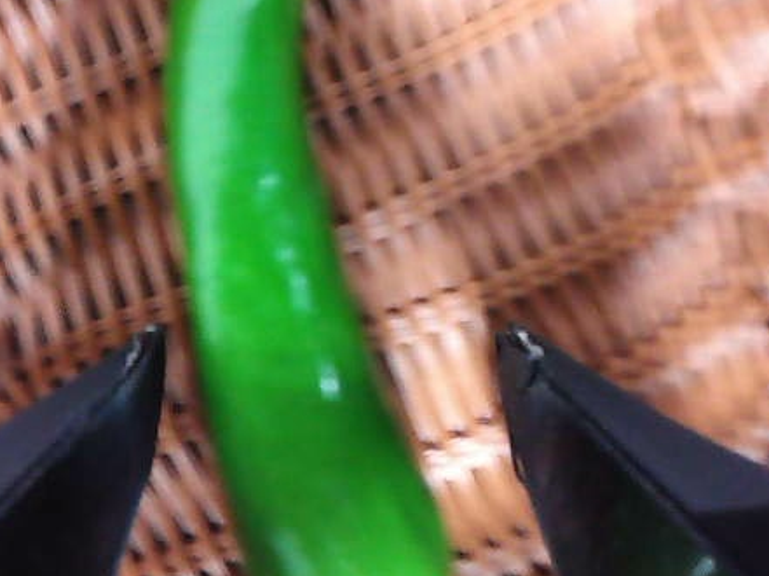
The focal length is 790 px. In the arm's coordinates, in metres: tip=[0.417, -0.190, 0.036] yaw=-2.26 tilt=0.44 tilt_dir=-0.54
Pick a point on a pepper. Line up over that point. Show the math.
Pepper: pixel (271, 280)
Spot straight below the gripper: (333, 353)
Offset right in the picture ≈ -0.008 m
Offset up in the picture ≈ 0.013 m
Picture right, in the arm's axes = (cos(yaw), sin(yaw)) = (cos(-2.26), sin(-2.26)) = (-0.636, -0.772)
Picture up, in the arm's axes = (-sin(yaw), cos(yaw)) = (0.772, -0.636)
Move = offset right * picture right + offset up * picture up = -0.008 * (-0.636, -0.772) + 0.013 * (0.772, -0.636) = (0.015, -0.002) m
New position = tip + move = (0.417, -0.190) + (0.015, -0.002) = (0.432, -0.192) m
Distance to move = sqrt(0.015^2 + (-0.002)^2) = 0.015 m
Lined up before the move (within 0.02 m)? 0.015 < 0.02, so yes
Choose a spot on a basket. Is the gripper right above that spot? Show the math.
Basket: pixel (598, 121)
Spot straight below the gripper: (333, 353)
Offset right in the picture ≈ 0.047 m
Offset up in the picture ≈ 0.040 m
Picture right, in the arm's axes = (cos(yaw), sin(yaw)) = (cos(-2.26), sin(-2.26)) = (-0.636, -0.772)
Picture up, in the arm's axes = (-sin(yaw), cos(yaw)) = (0.772, -0.636)
Move = offset right * picture right + offset up * picture up = 0.047 * (-0.636, -0.772) + 0.040 * (0.772, -0.636) = (0.001, -0.062) m
New position = tip + move = (0.417, -0.190) + (0.001, -0.062) = (0.418, -0.252) m
Distance to move = sqrt(0.001^2 + (-0.062)^2) = 0.062 m
Lined up (within 0.02 m)? 0.062 >= 0.02, so no
